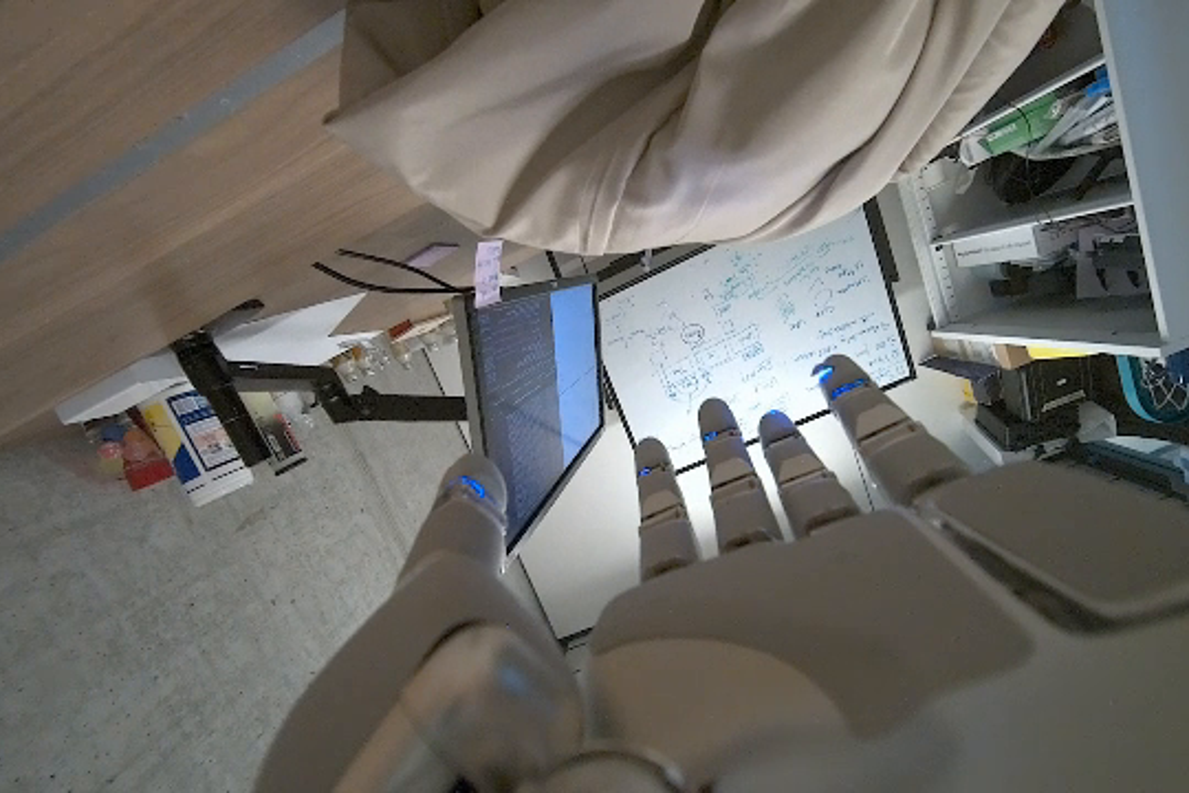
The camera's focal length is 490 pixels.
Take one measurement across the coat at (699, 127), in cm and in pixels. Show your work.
Real size ≈ 29.0 cm
Edge pixels: (329, 127), (958, 127)
Size in the image = 958 - 329 = 629 px
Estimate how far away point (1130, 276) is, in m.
1.400
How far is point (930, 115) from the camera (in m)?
0.189
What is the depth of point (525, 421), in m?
0.794
